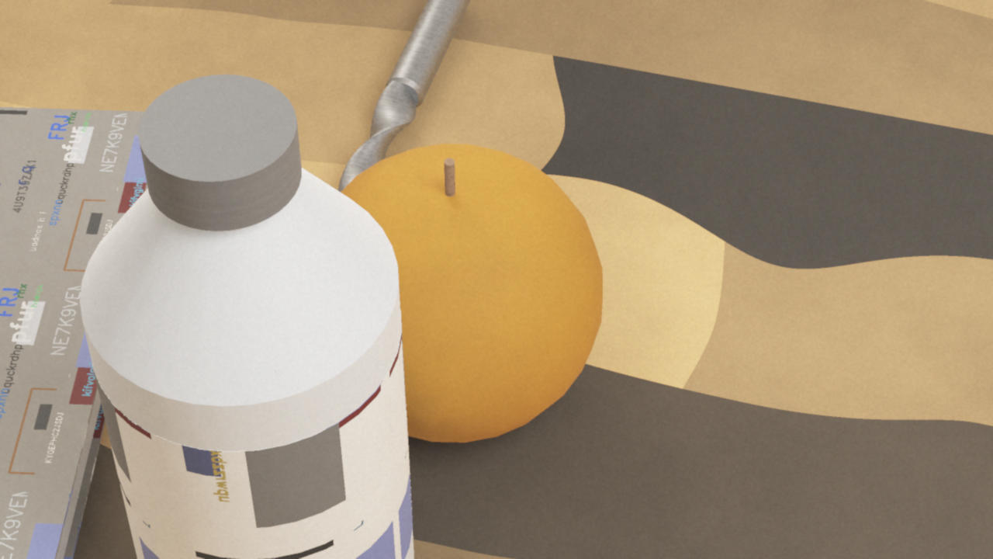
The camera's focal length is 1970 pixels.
How far does point (78, 328) lie from the point of view of this shot?
20.1 in
Which sits closer to the camera, point (63, 363) or the bottle seen at (249, 344), in this frame?
The bottle seen at (249, 344)
Please report the distance between the lens and point (32, 348).
19.9 in
Compare the depth of point (775, 255) and point (254, 414). Which is farther?
Point (775, 255)
how far is the bottle seen at (249, 344) from point (775, 255) in real life
8.3 in
How far does point (183, 188) lie from the point of view of this shot?
14.4 in
How far off is point (351, 403) from whoever took this picture?
15.7 in
